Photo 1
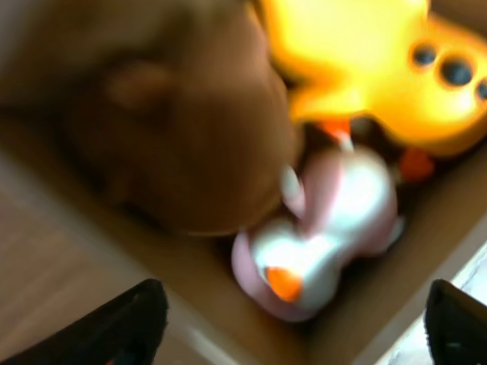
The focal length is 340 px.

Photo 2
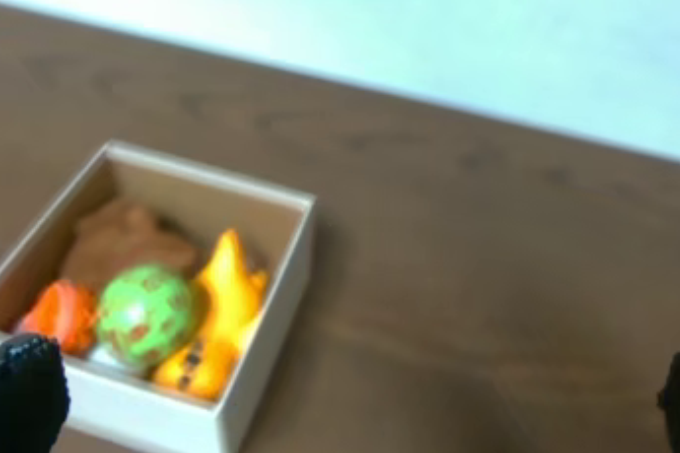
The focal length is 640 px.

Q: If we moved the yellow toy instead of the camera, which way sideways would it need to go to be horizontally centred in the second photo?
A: Right
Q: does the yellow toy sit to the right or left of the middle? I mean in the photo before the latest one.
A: Right
